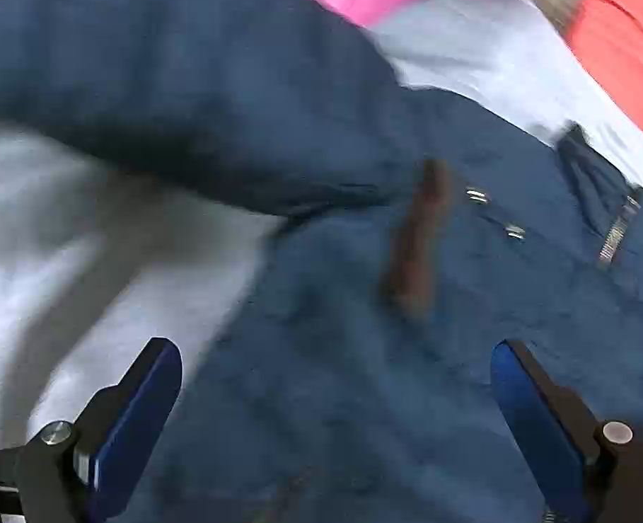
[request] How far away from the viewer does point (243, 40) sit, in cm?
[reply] Somewhere near 18.6 cm.
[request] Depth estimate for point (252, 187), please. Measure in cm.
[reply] I'd say 20.7 cm.
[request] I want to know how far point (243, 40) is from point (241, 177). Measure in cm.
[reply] Just about 6.7 cm.
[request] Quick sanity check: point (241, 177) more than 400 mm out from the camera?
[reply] nope
